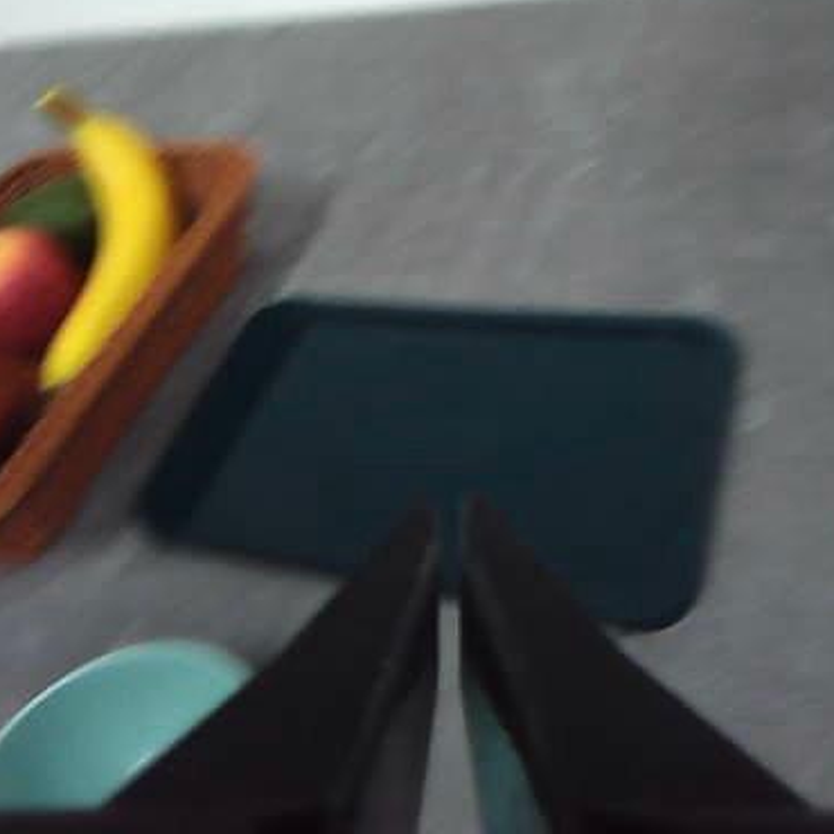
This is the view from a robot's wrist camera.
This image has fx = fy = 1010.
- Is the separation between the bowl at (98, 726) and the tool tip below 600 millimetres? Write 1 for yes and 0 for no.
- 1
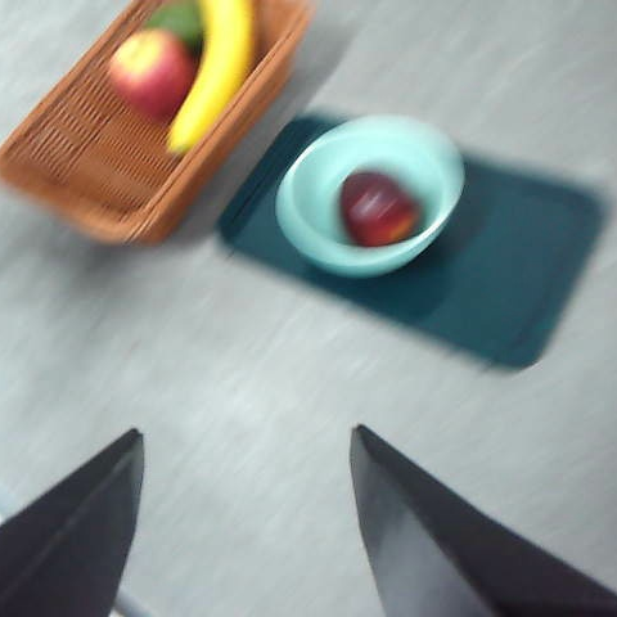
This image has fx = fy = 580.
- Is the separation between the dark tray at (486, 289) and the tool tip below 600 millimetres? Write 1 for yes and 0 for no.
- 1
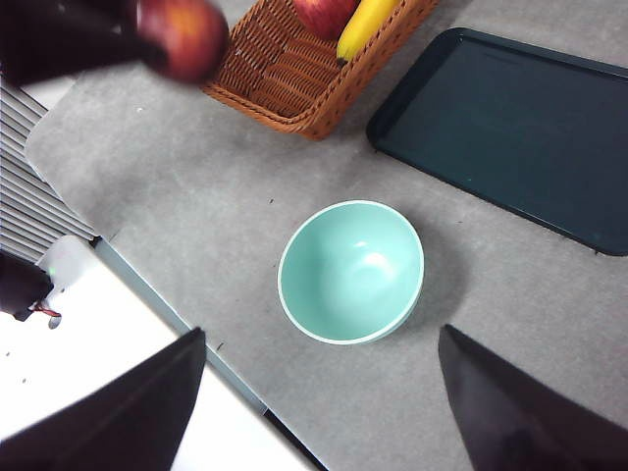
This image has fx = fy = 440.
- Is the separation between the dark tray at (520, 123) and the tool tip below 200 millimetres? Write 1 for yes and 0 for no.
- 0
